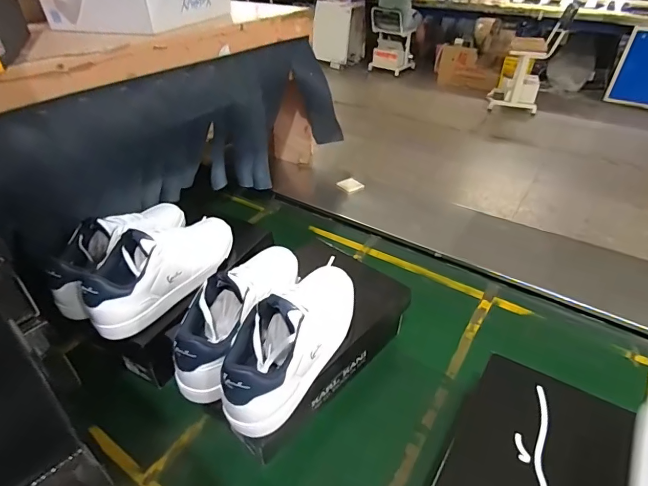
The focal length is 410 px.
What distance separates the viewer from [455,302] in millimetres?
843

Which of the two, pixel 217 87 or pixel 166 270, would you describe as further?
pixel 217 87

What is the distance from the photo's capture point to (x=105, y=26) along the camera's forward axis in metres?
0.776

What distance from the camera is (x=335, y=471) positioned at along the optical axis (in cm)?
67.4

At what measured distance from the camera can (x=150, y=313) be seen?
0.631 metres

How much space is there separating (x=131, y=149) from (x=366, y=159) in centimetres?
209.1

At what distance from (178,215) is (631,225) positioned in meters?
2.268

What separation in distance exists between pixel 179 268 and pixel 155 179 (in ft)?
1.024

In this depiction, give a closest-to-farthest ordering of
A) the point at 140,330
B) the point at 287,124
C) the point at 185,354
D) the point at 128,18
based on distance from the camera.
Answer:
1. the point at 185,354
2. the point at 140,330
3. the point at 128,18
4. the point at 287,124

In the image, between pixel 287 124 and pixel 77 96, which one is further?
pixel 287 124

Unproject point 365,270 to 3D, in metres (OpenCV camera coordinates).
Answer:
(0.075, 0.050, 0.731)

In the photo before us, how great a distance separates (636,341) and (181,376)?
0.793 metres

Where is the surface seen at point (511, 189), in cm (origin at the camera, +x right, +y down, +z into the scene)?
(115.1, -33.2, 249.2)

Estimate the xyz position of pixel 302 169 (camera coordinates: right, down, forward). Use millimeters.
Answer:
(-68, -235, 1298)

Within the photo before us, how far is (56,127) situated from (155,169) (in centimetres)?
23.5

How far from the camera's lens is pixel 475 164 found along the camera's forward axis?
9.045 ft

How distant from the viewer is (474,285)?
0.883m

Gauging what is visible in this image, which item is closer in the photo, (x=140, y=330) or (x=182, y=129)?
(x=140, y=330)

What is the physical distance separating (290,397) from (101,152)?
0.521m

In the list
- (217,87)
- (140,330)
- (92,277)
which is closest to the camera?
(92,277)

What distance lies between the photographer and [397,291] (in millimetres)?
697

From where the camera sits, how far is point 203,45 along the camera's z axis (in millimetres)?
801

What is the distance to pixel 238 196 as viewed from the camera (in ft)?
3.768
